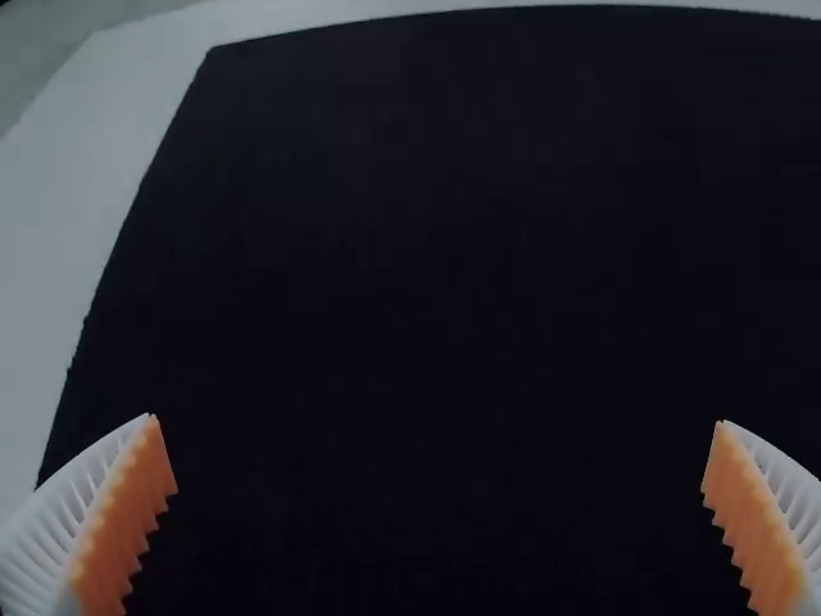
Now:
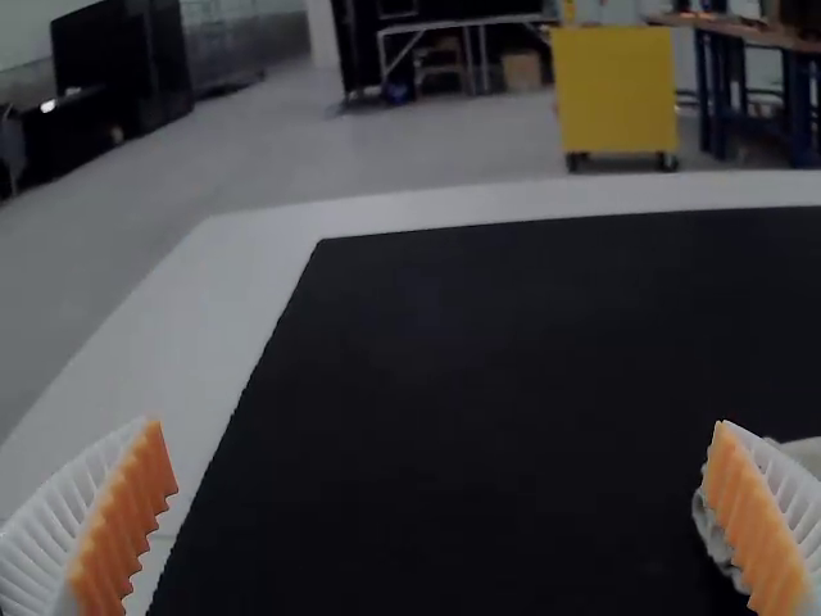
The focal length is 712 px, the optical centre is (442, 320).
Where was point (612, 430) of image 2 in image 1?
[676, 422]
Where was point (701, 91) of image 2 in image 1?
out of view
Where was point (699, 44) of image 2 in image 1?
out of view
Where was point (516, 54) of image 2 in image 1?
out of view
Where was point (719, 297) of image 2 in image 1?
[785, 160]
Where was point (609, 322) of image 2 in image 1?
[641, 194]
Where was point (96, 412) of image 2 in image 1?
out of view
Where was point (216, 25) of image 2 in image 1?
out of view
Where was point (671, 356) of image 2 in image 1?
[744, 264]
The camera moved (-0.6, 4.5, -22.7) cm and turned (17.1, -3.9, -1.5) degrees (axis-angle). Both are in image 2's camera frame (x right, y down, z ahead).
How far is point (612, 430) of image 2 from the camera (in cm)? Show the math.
Same point in image 1: (676, 422)
Lens distortion: too large to triangulate
Depth by eye ≈ 46.5 cm
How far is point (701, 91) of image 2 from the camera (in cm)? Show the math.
Same point in image 1: out of view, so can't triangulate
Depth by eye ≈ 436.6 cm
